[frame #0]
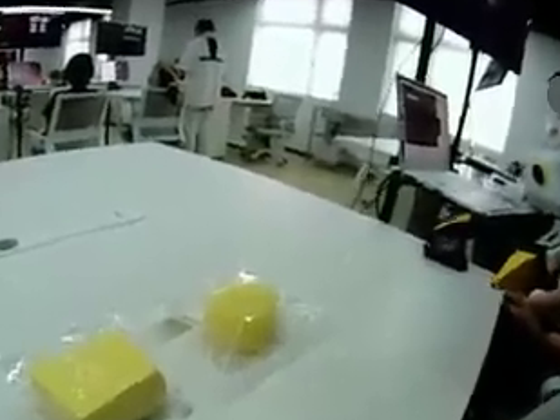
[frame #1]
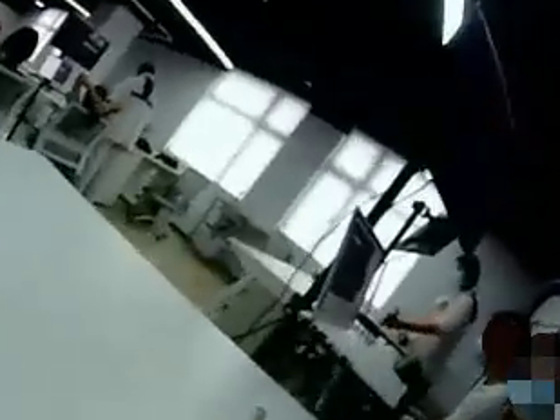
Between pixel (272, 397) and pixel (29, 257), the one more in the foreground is pixel (29, 257).
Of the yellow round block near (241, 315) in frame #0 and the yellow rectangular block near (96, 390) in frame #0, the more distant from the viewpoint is the yellow round block.
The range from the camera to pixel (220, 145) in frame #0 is 4.33 m.
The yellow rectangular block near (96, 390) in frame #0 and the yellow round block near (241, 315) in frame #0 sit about 0.16 m from each other.
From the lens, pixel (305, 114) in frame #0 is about 5.18 m away.
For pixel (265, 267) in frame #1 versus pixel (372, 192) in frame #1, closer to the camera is pixel (265, 267) in frame #1.
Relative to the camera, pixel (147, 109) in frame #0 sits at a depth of 3.04 m.
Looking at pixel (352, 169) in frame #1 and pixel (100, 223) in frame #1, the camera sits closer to pixel (100, 223) in frame #1.
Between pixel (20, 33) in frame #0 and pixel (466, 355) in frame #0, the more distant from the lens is pixel (20, 33) in frame #0.
